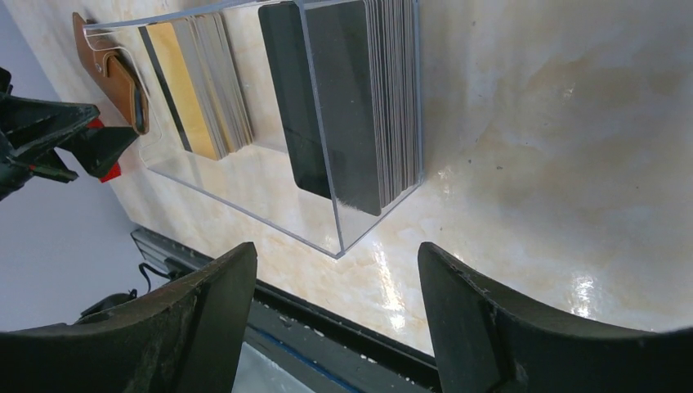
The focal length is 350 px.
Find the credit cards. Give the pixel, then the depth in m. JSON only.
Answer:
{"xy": [343, 98], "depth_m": 0.118}

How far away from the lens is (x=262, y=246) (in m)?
0.342

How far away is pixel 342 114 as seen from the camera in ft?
0.392

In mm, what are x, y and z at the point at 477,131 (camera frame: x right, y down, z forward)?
(53, -28, 144)

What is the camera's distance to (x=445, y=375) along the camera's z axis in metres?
0.112

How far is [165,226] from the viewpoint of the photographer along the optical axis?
55.3cm

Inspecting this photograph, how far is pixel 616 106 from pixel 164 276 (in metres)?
0.732

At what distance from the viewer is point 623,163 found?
0.379 feet

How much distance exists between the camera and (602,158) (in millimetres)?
119

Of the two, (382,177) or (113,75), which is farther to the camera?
(113,75)

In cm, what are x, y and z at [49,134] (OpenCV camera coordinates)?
(-29.6, -6.4, 34.8)

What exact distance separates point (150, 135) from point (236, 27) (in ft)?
0.819

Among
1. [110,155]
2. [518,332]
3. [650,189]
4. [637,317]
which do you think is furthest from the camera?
[110,155]

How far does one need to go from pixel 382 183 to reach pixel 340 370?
0.273 m

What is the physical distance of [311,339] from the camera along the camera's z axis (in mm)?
368

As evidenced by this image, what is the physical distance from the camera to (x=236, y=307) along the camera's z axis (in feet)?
0.389

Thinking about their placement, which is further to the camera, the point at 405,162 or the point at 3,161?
the point at 3,161
